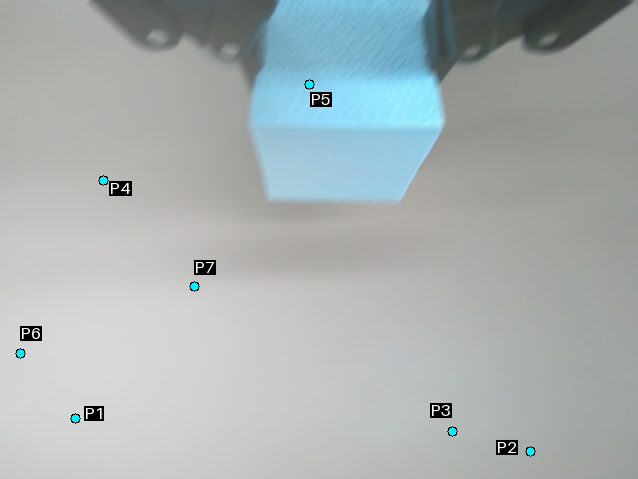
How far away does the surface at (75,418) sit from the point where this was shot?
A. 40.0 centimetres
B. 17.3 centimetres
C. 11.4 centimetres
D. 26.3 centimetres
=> D
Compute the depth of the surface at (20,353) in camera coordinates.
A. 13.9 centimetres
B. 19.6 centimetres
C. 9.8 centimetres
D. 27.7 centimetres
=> D
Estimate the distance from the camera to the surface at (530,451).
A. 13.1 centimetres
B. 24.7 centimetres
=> B
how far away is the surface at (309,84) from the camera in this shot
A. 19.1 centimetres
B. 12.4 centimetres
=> B
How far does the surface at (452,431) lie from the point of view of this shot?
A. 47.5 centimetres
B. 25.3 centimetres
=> B
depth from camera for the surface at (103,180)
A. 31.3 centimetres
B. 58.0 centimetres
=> A
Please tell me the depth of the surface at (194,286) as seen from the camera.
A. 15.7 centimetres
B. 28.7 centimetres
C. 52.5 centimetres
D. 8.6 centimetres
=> B
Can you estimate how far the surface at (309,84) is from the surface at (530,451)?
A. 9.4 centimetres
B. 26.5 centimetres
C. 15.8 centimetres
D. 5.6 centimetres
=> B
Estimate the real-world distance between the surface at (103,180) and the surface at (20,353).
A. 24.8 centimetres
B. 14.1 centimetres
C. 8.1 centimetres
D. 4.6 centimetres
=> B
